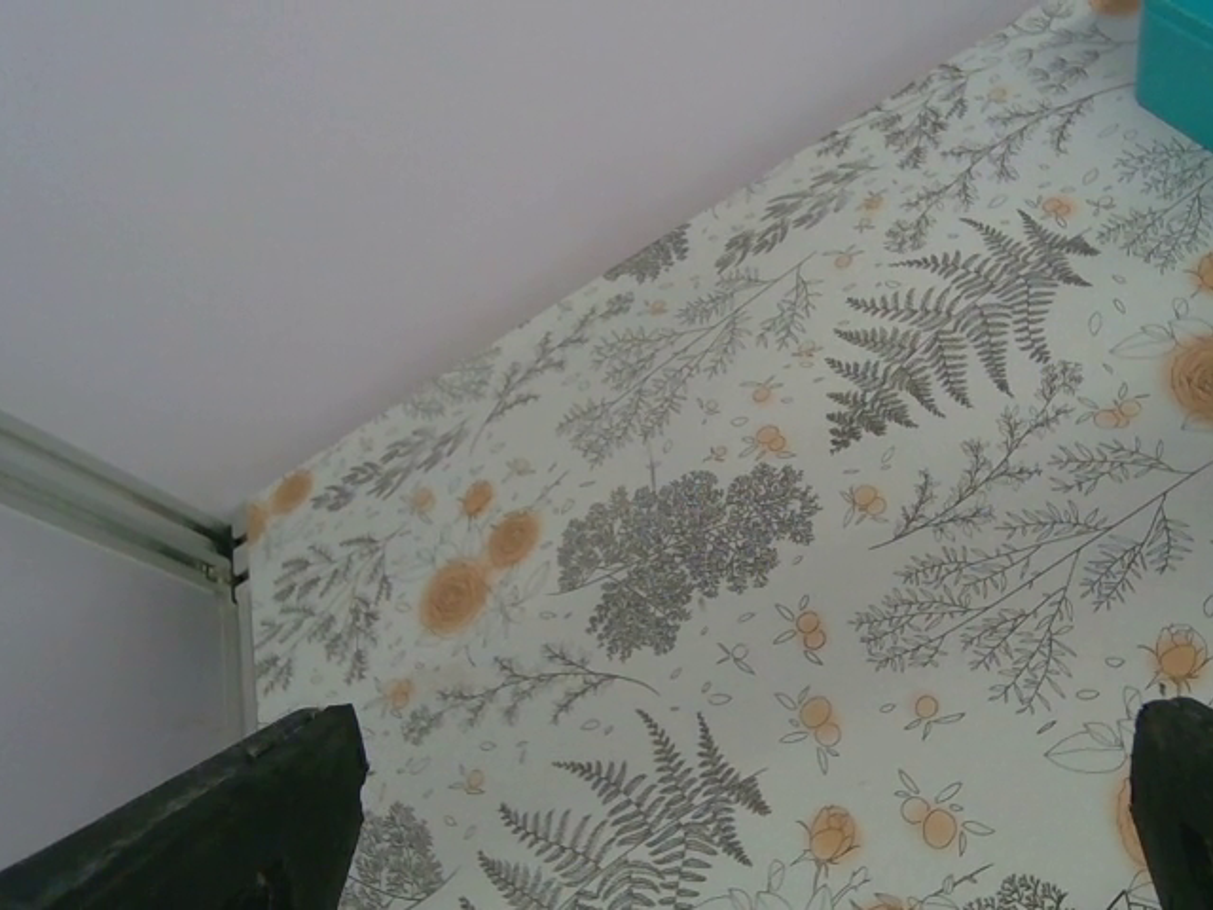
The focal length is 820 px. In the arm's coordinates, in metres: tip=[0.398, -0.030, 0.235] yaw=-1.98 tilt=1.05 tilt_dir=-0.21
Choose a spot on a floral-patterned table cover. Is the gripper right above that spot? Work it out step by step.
Floral-patterned table cover: pixel (994, 450)
Going straight down, the gripper lands at: (970, 901)
Gap right in the picture ≈ 0.038 m
Gap up in the picture ≈ 0.169 m
Picture right, in the arm's axes = (cos(yaw), sin(yaw)) = (cos(-1.98), sin(-1.98)) = (-0.398, -0.917)
Picture up, in the arm's axes = (-sin(yaw), cos(yaw)) = (0.917, -0.398)
Move = gap right × picture right + gap up × picture up = 0.038 × (-0.398, -0.917) + 0.169 × (0.917, -0.398) = (0.140, -0.102) m
Target = tip + move = (0.398, -0.030) + (0.140, -0.102) = (0.538, -0.132) m
Distance to move = √(0.140² + (-0.102)²) = 0.173 m
Lined up (within 0.02 m)? 0.173 ≥ 0.02, so no
